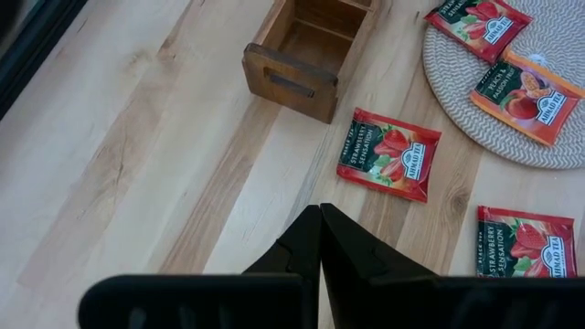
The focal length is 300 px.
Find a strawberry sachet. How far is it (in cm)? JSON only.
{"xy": [390, 146], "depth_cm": 24.7}
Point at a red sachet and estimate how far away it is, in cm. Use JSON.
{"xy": [525, 240], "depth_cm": 22.8}
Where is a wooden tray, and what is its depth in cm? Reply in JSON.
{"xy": [315, 47], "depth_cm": 27.2}
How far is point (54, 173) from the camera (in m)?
0.249
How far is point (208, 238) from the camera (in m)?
0.235
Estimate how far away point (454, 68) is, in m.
0.262
